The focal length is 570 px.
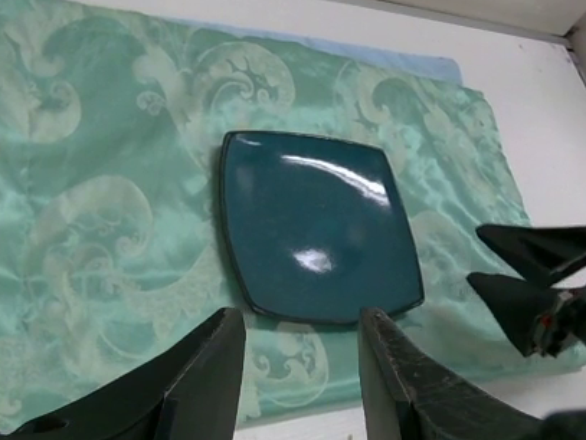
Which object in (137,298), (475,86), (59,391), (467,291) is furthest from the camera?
(475,86)

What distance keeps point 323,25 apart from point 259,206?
11.14 inches

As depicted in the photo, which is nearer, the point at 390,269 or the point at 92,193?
the point at 92,193

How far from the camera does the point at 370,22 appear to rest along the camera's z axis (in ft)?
2.29

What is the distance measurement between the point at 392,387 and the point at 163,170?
0.41 meters

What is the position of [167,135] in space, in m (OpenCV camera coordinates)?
(-0.105, -0.071, 0.487)

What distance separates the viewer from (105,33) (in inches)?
20.20

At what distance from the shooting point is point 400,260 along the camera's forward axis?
1.675ft

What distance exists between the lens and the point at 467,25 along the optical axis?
799 millimetres

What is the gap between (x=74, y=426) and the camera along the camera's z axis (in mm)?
71

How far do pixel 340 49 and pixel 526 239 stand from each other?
0.33 m

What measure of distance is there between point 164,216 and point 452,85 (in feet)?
1.36

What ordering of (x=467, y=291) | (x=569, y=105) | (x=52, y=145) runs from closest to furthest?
(x=52, y=145) → (x=467, y=291) → (x=569, y=105)

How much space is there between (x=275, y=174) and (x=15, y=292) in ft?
0.74

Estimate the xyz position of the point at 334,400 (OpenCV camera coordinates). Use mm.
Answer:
(33, 142, 434)

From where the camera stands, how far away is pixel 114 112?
481mm

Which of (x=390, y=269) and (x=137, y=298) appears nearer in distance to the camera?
(x=137, y=298)

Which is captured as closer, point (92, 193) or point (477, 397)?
point (477, 397)

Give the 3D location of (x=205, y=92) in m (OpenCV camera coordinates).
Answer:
(-0.079, -0.115, 0.524)

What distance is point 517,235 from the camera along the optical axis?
0.43m

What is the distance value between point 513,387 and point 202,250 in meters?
0.32

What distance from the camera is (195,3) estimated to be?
58.9 cm

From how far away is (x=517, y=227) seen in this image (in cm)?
43.4
